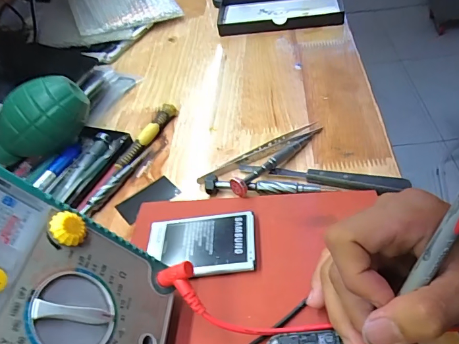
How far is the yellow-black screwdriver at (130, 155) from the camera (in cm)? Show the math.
Opposite edges: (173, 105), (86, 215)
Actual size parallel to the image plane ≈ 13.5 cm
Size in the image = √((173 - 86)² + (215 - 105)²) = 140 px
Focal length ≈ 380 px
Distance from the camera = focal length × actual size / size in the image = 380 × 13.5 / 140 = 36.6 cm
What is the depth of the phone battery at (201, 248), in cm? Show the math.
Opposite edges: (147, 252), (255, 240)
Actual size parallel to the image plane ≈ 8.1 cm
Size in the image = √((255 - 147)² + (252 - 240)²) = 109 px
Distance from the camera = focal length × actual size / size in the image = 380 × 8.1 / 109 = 28.2 cm
